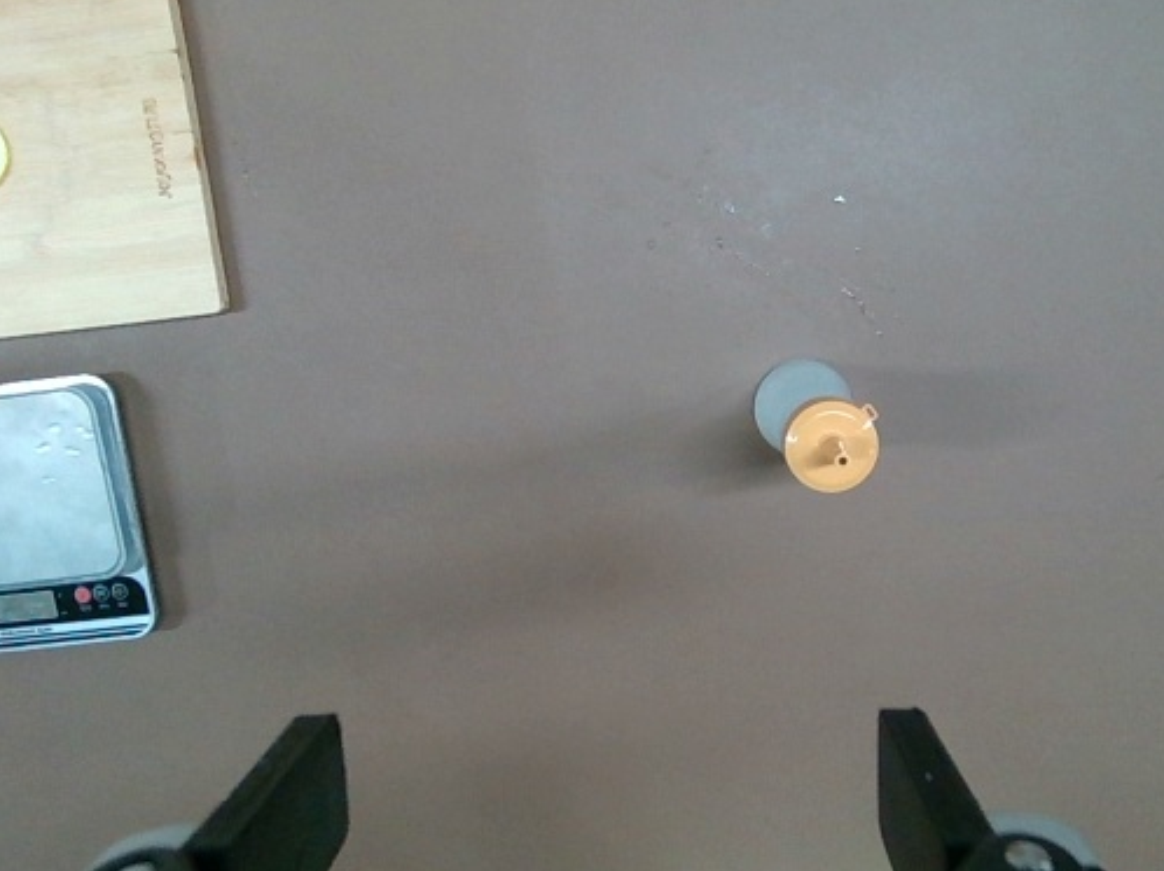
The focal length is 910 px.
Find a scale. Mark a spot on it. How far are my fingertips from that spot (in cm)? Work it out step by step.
Where the fingertips would meet: at (614, 722), depth ≈ 16.4 cm
Scale: at (26, 482), depth ≈ 65.6 cm
Ahead = object depth - fingertip depth = 65.6 - 16.4 = 49.2 cm
Right of the fingertips ≈ -46.3 cm
Down from the fingertips ≈ 0.5 cm
Total distance = √(ahead² + right² + down²) = √(49.2² + (-46.3)² + 0.5²) = 67.6 cm
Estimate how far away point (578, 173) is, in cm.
65.4
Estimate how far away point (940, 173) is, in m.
0.646
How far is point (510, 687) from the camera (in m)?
0.705
